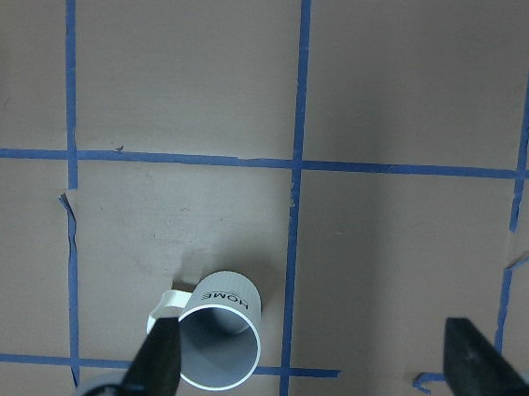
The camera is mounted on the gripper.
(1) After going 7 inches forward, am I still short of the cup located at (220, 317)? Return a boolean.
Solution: true
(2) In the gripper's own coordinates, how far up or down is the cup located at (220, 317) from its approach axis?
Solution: down: 5.4 inches
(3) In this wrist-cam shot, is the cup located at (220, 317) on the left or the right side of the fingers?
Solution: left
